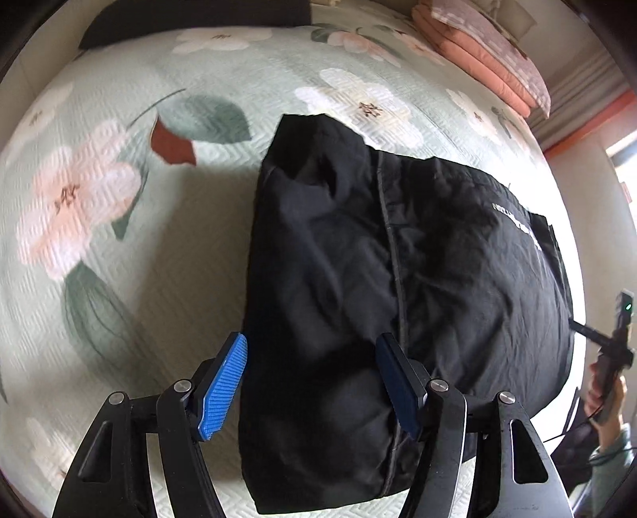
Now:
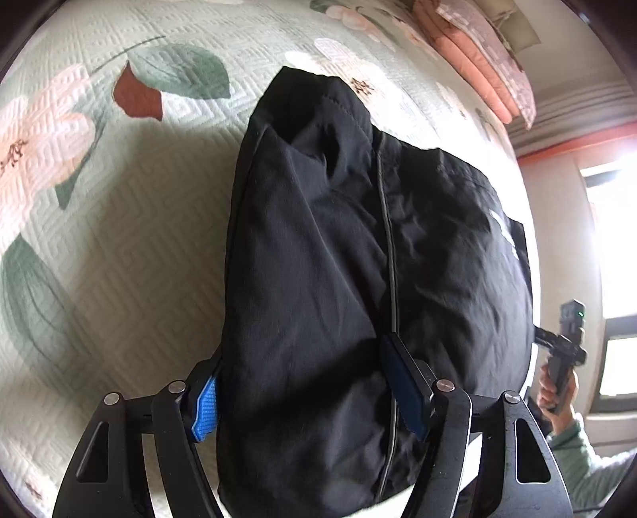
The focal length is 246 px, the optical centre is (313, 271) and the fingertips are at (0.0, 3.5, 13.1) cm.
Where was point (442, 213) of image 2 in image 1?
[441, 213]
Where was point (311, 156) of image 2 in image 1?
[314, 184]
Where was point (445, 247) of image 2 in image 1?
[443, 242]
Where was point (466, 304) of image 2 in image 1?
[469, 289]
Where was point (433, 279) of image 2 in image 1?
[433, 270]
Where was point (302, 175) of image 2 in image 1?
[305, 202]
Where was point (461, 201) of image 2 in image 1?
[458, 200]
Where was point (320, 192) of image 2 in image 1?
[324, 212]
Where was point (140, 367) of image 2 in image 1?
[187, 365]
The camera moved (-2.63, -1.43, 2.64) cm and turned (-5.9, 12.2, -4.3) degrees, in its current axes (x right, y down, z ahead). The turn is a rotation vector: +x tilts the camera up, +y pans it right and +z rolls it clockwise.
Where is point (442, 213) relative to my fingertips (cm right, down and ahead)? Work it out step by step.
In image 1: (441, 213)
Lens distortion: large, but it has little effect on this depth
Corrected for the turn = (441, 213) rotated by (5.9, -12.2, 4.3) degrees = (387, 199)
Disparity in x = 387 - 442 = -55 px
Pixels from centre = 387 - 313 = 74 px
Depth = (focal length * move right - pixels from centre * move ahead) / disparity = (246 * (-2.63) - 74 * 2.64) / (-55) = (-646.98 - 195.36) / (-55) = -842.34 / (-55) = 15.3 cm
Right of the camera ~ 9.1 cm
Down from the camera ~ -4.1 cm
Offset = (right, down, depth) - fingertips = (9.1, -4.1, 15.3) - (0.0, 3.5, 13.1) = (9.1, -7.6, 2.2) cm
Between the fingers? no
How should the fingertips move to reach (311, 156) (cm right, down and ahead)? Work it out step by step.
In image 1: (314, 184)
Lens distortion: small
Corrected for the turn = (314, 184) rotated by (5.9, -12.2, 4.3) degrees = (268, 150)
Disparity in x = 268 - 311 = -43 px
Pixels from centre = 268 - 313 = -45 px
Depth = (focal length * move right - pixels from centre * move ahead) / disparity = (246 * (-2.63) - (-45) * 2.64) / (-43) = (-646.98 - (-118.8)) / (-43) = -528.18 / (-43) = 12.3 cm
Right of the camera ~ -0.1 cm
Down from the camera ~ -6.2 cm
Offset = (right, down, depth) - fingertips = (-0.1, -6.2, 12.3) - (0.0, 3.5, 13.1) = (-0.1, -9.7, -0.8) cm
Between the fingers? no
